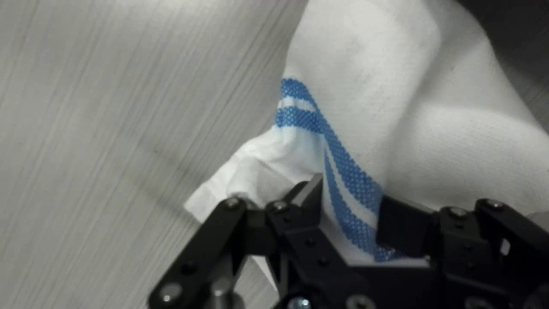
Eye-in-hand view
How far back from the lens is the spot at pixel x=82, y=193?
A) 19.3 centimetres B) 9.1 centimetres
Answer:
A
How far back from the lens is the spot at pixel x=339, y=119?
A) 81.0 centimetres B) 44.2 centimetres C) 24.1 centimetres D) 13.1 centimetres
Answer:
D
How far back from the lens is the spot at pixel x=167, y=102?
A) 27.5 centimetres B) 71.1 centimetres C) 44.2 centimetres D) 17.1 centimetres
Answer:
D
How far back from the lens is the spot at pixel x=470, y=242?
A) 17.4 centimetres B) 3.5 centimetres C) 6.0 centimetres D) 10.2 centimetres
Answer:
D
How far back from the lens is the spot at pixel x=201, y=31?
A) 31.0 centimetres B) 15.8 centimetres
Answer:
B
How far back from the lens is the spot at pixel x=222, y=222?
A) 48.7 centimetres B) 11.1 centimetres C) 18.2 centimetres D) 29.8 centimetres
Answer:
B
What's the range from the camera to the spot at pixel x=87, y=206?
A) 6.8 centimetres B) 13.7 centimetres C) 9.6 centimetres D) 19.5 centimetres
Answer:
D
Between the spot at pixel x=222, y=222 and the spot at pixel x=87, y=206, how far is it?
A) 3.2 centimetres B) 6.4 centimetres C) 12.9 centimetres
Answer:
C
